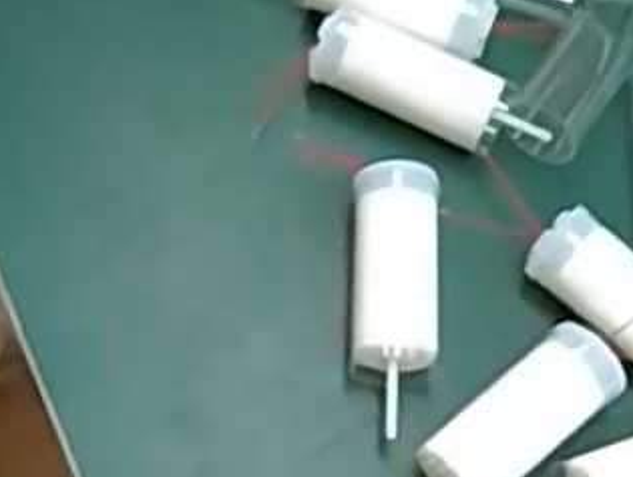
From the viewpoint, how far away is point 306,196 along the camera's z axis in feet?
1.072

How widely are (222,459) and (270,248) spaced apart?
5.5 cm

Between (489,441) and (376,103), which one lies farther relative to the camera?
(376,103)

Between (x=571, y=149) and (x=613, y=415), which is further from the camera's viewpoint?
(x=571, y=149)

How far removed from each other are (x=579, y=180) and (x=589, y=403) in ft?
0.217

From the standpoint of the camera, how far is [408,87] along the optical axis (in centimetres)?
34.0

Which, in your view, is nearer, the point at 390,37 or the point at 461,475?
the point at 461,475

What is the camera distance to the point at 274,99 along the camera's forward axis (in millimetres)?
343

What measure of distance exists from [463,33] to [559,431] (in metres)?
0.106

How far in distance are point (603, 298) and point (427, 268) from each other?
0.042 metres

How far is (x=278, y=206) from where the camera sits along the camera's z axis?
33.0cm

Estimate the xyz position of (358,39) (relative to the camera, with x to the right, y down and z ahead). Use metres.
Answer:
(0.011, -0.051, 0.336)

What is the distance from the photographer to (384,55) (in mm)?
337

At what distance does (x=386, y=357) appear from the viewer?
0.302m

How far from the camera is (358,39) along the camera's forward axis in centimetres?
33.6

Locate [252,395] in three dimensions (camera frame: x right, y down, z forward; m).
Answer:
(-0.015, 0.037, 0.309)

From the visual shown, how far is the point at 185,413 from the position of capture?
0.307 metres

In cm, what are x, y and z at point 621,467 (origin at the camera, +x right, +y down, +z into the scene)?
(6.8, 5.1, 29.8)

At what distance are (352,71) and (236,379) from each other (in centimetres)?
8.5

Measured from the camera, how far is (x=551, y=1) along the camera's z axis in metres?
0.362
